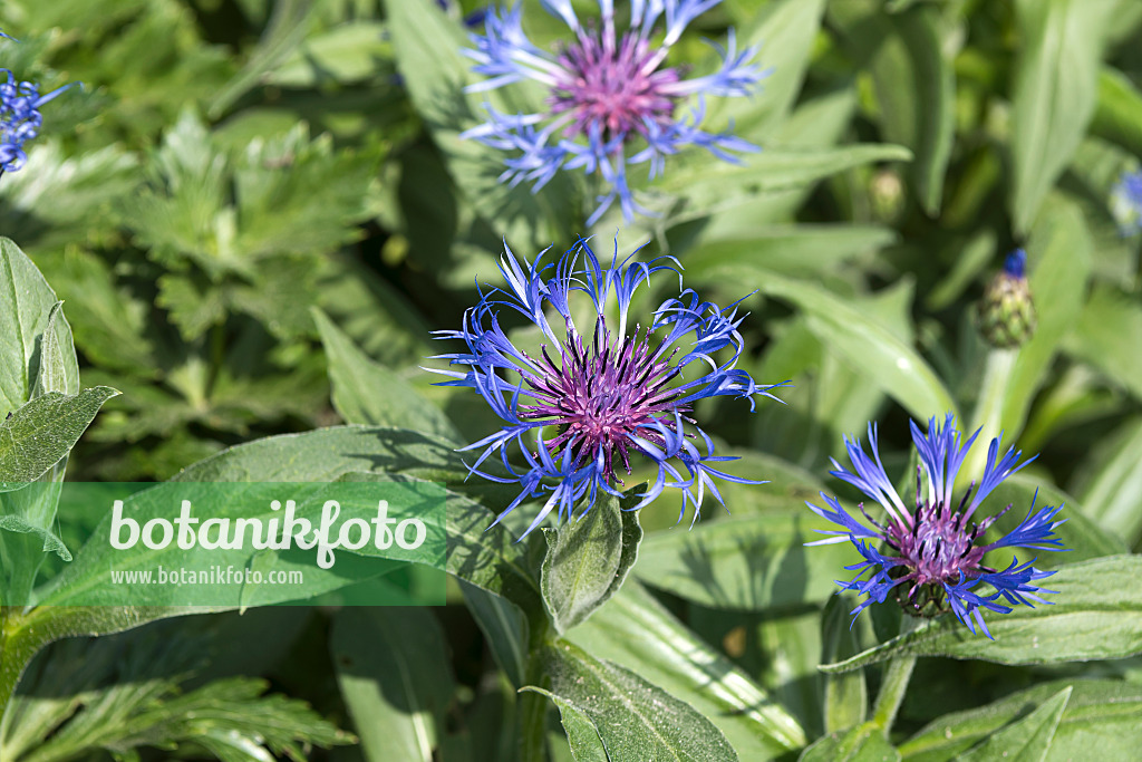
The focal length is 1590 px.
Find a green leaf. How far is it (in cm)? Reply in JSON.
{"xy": [1054, 324], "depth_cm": 35.3}
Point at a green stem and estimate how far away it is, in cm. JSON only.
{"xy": [990, 405], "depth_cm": 33.6}
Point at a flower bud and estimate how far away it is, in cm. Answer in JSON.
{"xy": [1007, 305], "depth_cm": 32.3}
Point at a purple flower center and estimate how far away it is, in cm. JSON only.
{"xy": [603, 396], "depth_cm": 24.1}
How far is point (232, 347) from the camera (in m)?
0.378
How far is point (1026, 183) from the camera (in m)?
0.383
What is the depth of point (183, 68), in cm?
38.9
